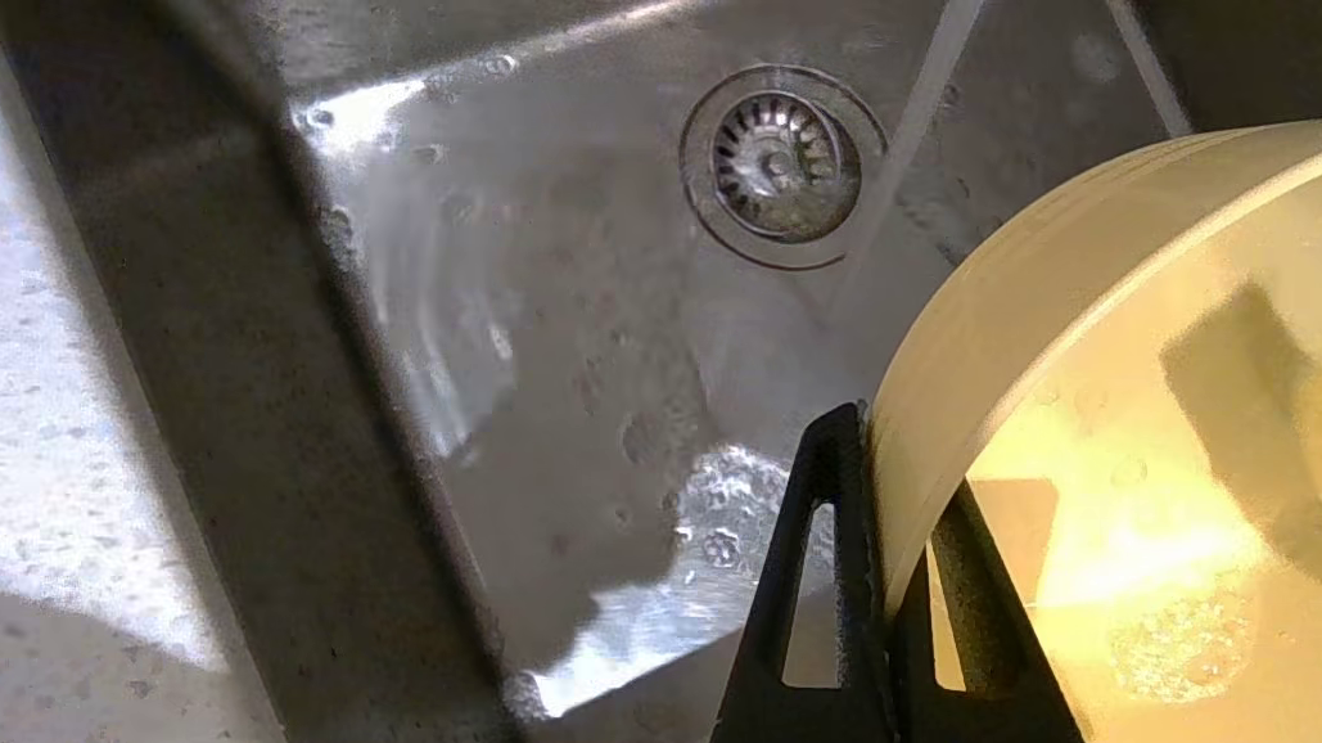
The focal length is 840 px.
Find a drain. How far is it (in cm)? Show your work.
Position in the image: (783, 136)
Endpoints: (687, 126), (857, 195)
Apparent size = √((857 - 687)² + (195 - 126)²) = 183 px
Actual size ≈ 10.0 cm
Depth = focal length · actual size / apparent size = 840 · 10.0 / 183 = 45.9 cm
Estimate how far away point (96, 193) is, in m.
0.219
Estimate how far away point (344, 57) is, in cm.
40.9
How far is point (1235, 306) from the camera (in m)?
0.149
